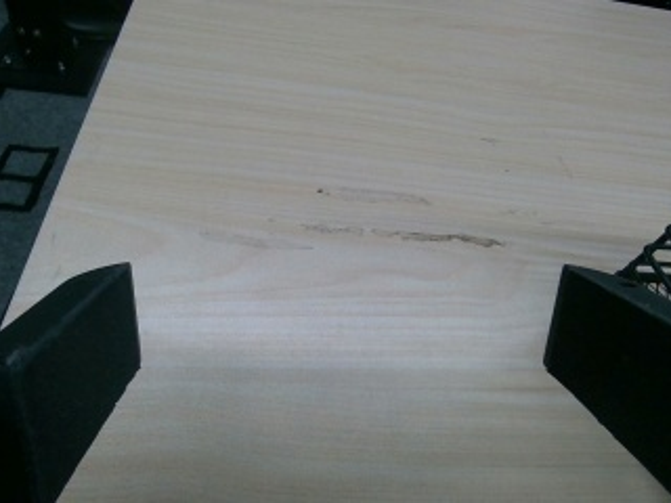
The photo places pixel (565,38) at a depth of 39.8cm.
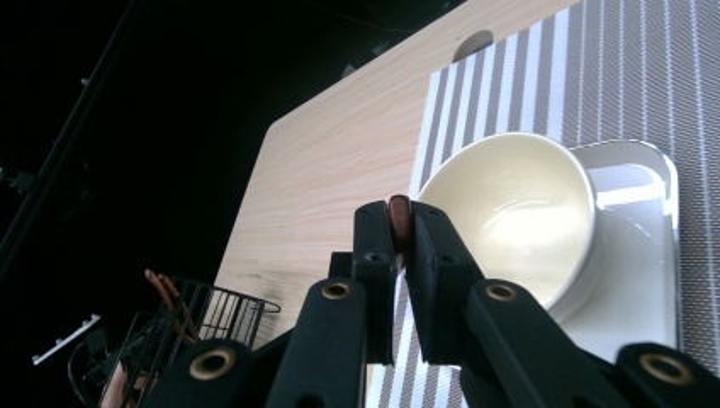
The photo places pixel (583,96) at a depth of 26.9cm.
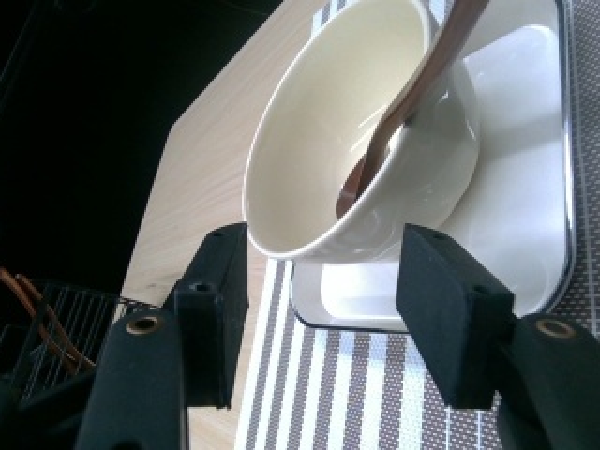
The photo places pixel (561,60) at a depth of 15.1cm.
